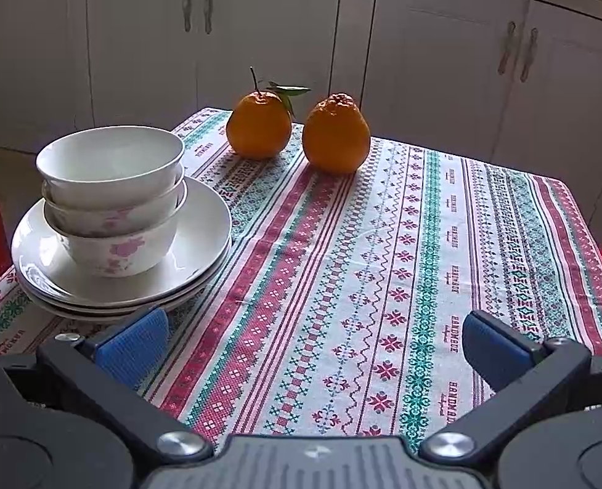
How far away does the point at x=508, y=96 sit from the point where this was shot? Somewhere near 106.4 cm.
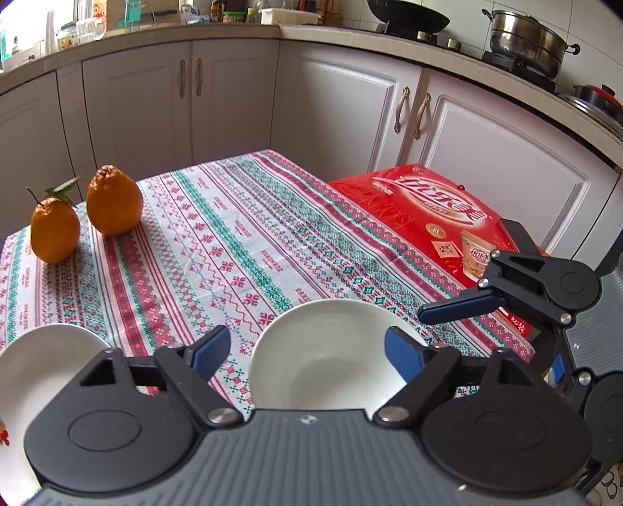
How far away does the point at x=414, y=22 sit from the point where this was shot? Somewhere near 68.8 cm.
